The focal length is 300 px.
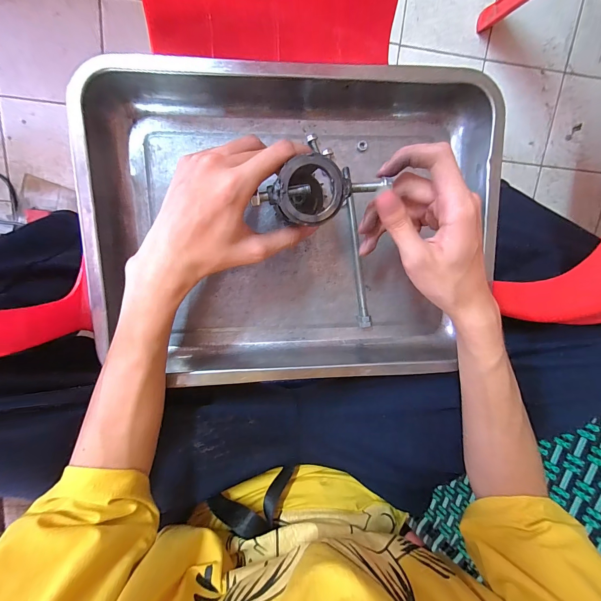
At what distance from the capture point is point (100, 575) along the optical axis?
21.4 cm

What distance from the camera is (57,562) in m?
0.210

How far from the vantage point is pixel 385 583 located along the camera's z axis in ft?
0.769

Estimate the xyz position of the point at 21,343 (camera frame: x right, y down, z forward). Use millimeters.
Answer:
(-226, 35, 240)

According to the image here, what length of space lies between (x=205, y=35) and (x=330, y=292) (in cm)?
28.3

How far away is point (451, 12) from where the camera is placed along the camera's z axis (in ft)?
2.117

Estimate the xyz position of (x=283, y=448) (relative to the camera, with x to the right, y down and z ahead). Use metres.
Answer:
(-0.020, 0.177, 0.353)

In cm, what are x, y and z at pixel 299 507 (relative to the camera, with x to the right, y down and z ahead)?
(-0.2, 24.7, 35.5)

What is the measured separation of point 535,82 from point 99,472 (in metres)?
1.056

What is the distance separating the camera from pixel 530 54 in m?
0.650

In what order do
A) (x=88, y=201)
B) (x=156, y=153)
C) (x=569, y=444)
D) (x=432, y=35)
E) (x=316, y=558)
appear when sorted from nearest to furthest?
(x=316, y=558), (x=88, y=201), (x=156, y=153), (x=569, y=444), (x=432, y=35)

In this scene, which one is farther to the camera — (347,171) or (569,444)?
(569,444)

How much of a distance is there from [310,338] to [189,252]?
169 millimetres

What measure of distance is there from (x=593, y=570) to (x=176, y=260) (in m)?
0.403

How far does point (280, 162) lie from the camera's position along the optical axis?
0.685 feet

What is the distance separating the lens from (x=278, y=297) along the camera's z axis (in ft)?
1.089

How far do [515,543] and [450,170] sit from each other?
32.2 cm

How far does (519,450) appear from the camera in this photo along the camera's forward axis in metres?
0.276

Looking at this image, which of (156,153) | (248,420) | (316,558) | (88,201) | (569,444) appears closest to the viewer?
(316,558)

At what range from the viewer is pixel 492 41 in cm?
66.2

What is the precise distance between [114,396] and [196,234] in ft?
0.500

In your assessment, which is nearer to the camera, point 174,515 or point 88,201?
point 88,201

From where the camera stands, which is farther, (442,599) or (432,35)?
(432,35)
